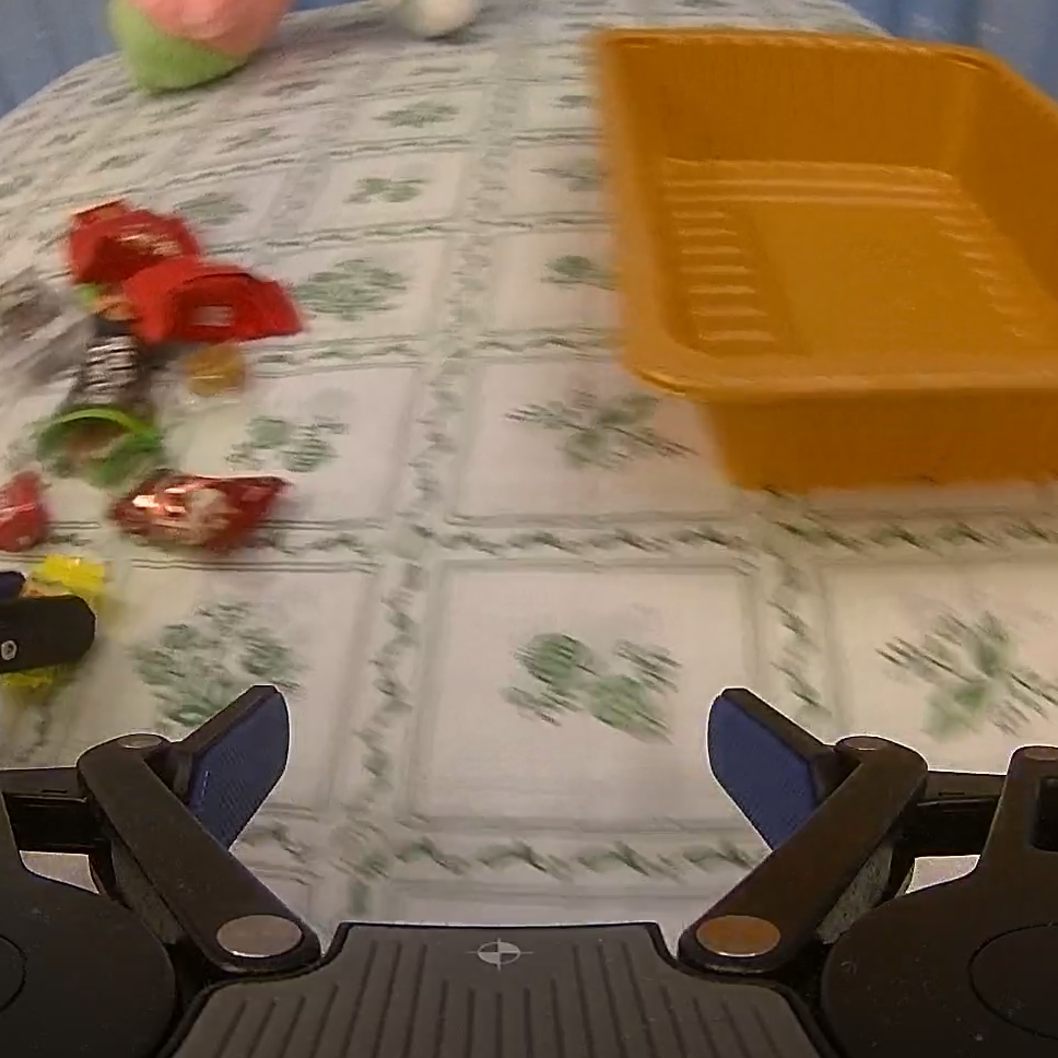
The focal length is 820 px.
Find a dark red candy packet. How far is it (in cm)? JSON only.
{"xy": [192, 510], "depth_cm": 22.2}
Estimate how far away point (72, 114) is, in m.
0.564
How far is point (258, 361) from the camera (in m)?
0.291
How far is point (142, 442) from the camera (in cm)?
25.8
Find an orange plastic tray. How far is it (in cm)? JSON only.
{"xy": [879, 254], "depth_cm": 29.8}
